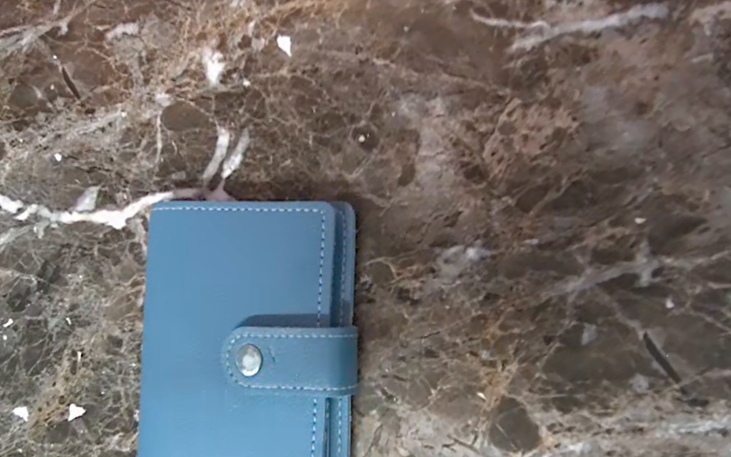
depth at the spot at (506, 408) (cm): 18.7
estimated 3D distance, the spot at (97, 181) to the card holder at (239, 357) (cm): 10.3
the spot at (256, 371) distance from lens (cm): 18.7
